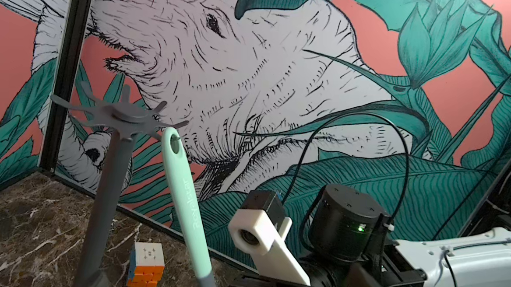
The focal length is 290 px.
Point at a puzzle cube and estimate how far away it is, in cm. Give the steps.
Position in the image: (146, 253)
Edge pixels: (129, 263), (163, 267)
Span in pixels = √((163 - 129)² + (267 - 263)²) = 34 px
True span ≈ 6.3 cm
Depth = focal length × true span / span in pixels = 290 × 6.3 / 34 = 53.7 cm
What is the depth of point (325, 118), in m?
0.671
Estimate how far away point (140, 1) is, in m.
0.691
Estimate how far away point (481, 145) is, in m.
0.631
